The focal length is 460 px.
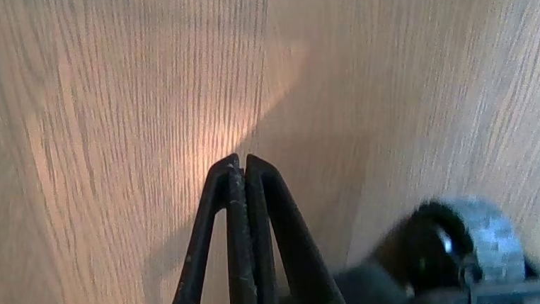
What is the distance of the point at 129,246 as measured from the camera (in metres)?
0.52

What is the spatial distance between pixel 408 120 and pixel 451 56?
0.07 metres

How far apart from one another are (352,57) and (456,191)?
0.23 meters

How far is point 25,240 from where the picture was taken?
1.556ft

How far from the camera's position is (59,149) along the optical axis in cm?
43.9

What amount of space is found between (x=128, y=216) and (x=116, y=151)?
0.08m

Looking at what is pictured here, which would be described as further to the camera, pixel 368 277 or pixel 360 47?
pixel 368 277

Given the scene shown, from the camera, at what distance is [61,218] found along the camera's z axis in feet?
1.56

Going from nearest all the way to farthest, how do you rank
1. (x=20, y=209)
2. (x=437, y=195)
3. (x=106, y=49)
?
(x=106, y=49) → (x=20, y=209) → (x=437, y=195)

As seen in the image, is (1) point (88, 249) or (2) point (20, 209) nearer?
(2) point (20, 209)

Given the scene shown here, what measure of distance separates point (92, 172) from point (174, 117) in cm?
10.4

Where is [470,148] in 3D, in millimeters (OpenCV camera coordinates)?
(227, -2, 571)

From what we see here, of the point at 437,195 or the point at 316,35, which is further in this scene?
the point at 437,195

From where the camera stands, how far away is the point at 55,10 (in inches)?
15.06

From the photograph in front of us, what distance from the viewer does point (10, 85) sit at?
1.306ft

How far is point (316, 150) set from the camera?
0.52m

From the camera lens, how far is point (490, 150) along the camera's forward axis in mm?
579

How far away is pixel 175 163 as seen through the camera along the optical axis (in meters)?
0.48

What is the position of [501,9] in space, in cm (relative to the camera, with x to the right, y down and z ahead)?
(21.9, -13.5, 49.4)

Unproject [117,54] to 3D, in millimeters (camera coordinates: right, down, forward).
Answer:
(-140, -88, 415)

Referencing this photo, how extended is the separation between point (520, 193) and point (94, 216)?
52.3 cm

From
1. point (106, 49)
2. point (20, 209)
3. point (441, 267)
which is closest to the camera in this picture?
point (106, 49)

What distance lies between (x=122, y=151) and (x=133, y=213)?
0.08 m
